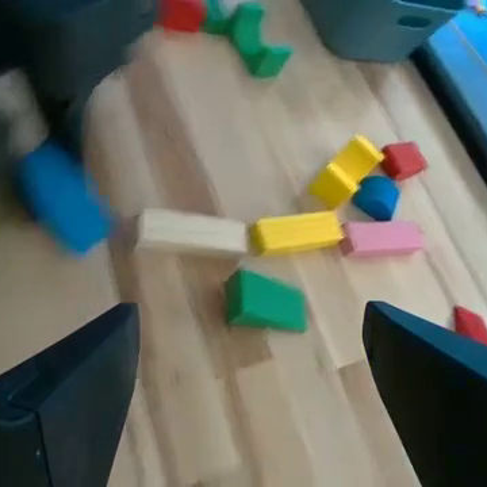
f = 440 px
> If a robot used the yellow bar block at <359, 157>'s position as its estimate of where the green wedge block at <265, 303> is, which way would that estimate be off in the image, left or right?
right
> If the gripper must move away from the pink bar at <376, 238>, should it shift left or right in this view?
left
> Between the green wedge block at <265, 303> and the pink bar at <376, 238>, which would max() with key set to pixel x return, the green wedge block at <265, 303> or the pink bar at <376, 238>?
the pink bar
> If this photo were printed across a two-page spread, which page would the yellow bar block at <359, 157> be on, right or left?
right
